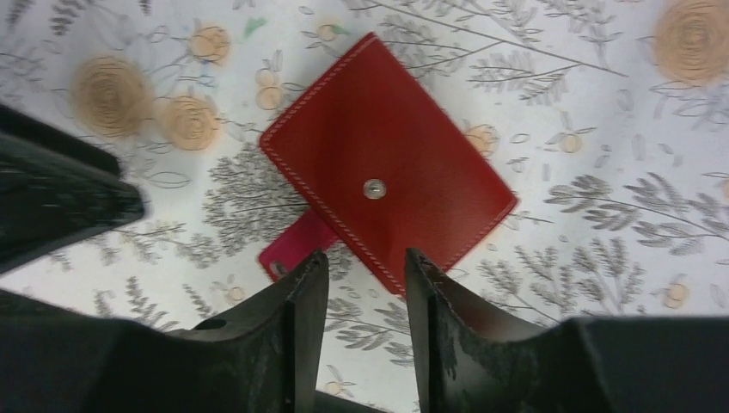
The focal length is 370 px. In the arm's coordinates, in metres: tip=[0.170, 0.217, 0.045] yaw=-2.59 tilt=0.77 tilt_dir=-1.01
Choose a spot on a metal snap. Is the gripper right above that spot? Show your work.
Metal snap: pixel (376, 189)
Spot straight below the gripper: (367, 245)
Error right in the picture ≈ 0.004 m
Error up in the picture ≈ 0.026 m
Picture right, in the arm's axes = (cos(yaw), sin(yaw)) = (cos(-2.59), sin(-2.59)) = (-0.852, -0.524)
Picture up, in the arm's axes = (-sin(yaw), cos(yaw)) = (0.524, -0.852)
Move = error right × picture right + error up × picture up = 0.004 × (-0.852, -0.524) + 0.026 × (0.524, -0.852) = (0.010, -0.024) m
Target = tip + move = (0.170, 0.217) + (0.010, -0.024) = (0.180, 0.193) m
Distance to move = √(0.010² + (-0.024)²) = 0.026 m
Lined up (within 0.02 m)? 0.026 ≥ 0.02, so no
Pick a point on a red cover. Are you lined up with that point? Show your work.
Red cover: pixel (365, 129)
Spot straight below the gripper: (367, 245)
Error right in the picture ≈ -0.001 m
Error up in the picture ≈ 0.052 m
Picture right, in the arm's axes = (cos(yaw), sin(yaw)) = (cos(-2.59), sin(-2.59)) = (-0.852, -0.524)
Picture up, in the arm's axes = (-sin(yaw), cos(yaw)) = (0.524, -0.852)
Move = error right × picture right + error up × picture up = -0.001 × (-0.852, -0.524) + 0.052 × (0.524, -0.852) = (0.028, -0.044) m
Target = tip + move = (0.170, 0.217) + (0.028, -0.044) = (0.198, 0.173) m
Distance to move = √(0.028² + (-0.044)²) = 0.052 m
Lined up (within 0.02 m)? 0.052 ≥ 0.02, so no
